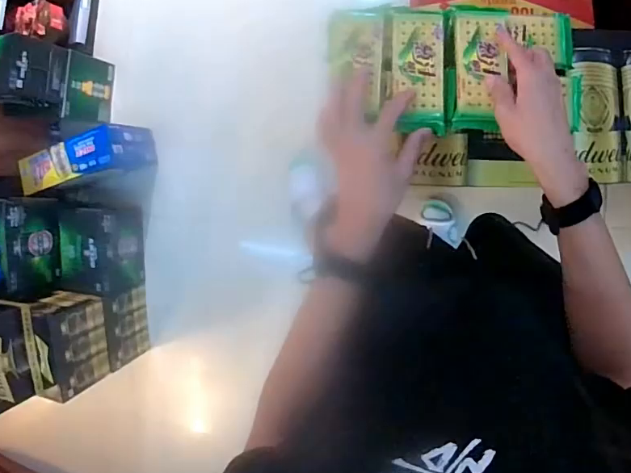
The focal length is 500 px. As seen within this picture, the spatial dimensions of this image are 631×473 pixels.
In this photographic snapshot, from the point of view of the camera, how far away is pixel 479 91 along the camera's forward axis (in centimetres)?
48.0

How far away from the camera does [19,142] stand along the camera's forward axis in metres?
1.334

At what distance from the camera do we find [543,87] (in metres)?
0.420

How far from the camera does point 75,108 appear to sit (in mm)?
1459

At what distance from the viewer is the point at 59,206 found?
4.466 feet

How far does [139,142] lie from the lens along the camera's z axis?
4.912 feet

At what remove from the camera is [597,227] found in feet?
1.341
